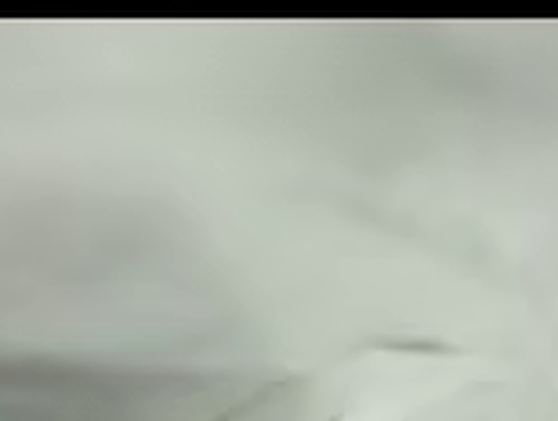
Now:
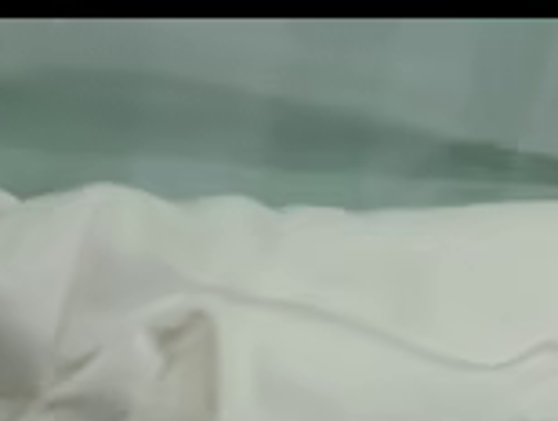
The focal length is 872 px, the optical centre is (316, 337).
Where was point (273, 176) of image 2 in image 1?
out of view
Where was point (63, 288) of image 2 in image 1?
out of view
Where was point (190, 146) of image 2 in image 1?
out of view
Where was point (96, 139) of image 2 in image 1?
out of view
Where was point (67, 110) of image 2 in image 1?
out of view
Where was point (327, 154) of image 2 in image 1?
out of view
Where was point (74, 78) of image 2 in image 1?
out of view
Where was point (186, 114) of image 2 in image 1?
out of view
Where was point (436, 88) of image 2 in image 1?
out of view
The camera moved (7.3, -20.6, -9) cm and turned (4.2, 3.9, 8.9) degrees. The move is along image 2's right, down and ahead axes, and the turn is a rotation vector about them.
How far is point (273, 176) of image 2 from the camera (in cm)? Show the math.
Match in image 1: out of view, so can't triangulate
Depth ~ 22.2 cm
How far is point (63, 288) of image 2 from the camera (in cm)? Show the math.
Match in image 1: out of view, so can't triangulate
Depth ~ 18.7 cm
